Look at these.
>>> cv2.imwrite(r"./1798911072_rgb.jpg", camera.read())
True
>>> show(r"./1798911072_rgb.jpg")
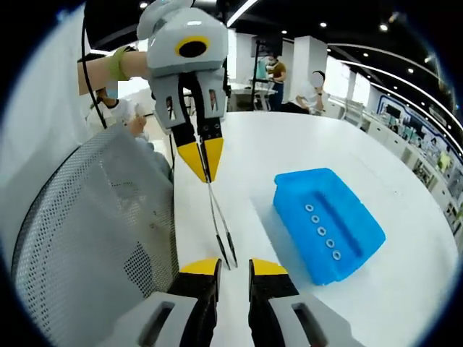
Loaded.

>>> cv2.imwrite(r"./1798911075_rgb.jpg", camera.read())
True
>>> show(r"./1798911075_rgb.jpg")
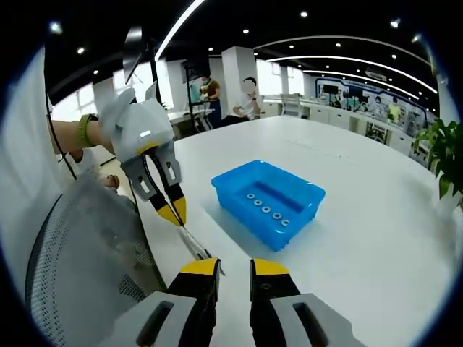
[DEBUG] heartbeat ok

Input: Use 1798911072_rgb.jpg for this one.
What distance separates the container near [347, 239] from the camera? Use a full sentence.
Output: The distance between the lens and the container near [347, 239] is 179mm.
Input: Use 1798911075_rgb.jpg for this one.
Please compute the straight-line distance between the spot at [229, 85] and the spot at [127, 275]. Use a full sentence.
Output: The vector from the spot at [229, 85] to the spot at [127, 275] has a length of 4231mm.
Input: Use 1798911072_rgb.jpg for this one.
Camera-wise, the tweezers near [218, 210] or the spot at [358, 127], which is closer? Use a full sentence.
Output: Of the tweezers near [218, 210] and the spot at [358, 127], the lower depth value goes to the tweezers near [218, 210].
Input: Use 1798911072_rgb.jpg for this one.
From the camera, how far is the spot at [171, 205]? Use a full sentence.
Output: The estimated depth of the spot at [171, 205] from the camera is 250mm.
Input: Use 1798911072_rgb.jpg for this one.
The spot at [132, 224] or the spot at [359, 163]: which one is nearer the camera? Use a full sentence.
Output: In the depth comparison of the spot at [132, 224] and the spot at [359, 163], the closer one is the spot at [132, 224].
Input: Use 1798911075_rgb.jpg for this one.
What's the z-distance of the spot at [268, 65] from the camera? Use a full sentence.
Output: The range from the camera to the spot at [268, 65] is 4034mm.
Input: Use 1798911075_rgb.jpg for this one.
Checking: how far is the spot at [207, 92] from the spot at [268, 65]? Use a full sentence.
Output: Measured point to point, the spot at [207, 92] and the spot at [268, 65] are 3604mm apart.
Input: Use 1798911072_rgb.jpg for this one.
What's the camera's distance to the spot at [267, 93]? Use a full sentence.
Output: Along the camera's viewing axis, the spot at [267, 93] is 1807mm out.
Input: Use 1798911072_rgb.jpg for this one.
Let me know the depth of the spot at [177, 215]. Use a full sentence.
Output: Along the camera's viewing axis, the spot at [177, 215] is 221mm out.
